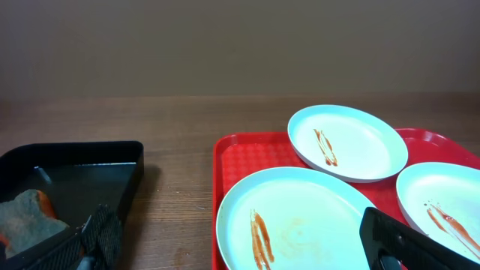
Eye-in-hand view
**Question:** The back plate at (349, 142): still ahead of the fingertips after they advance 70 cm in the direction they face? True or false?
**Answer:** false

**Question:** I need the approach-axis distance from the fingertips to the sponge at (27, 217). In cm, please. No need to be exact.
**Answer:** 11

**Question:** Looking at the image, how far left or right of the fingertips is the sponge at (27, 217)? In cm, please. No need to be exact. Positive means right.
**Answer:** -22

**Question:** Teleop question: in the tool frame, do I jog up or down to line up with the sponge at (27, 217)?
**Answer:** down

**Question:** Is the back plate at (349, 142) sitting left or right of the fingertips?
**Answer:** right

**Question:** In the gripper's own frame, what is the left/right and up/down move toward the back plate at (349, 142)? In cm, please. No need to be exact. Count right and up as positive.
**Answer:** [18, -12]

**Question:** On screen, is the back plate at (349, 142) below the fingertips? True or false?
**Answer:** false

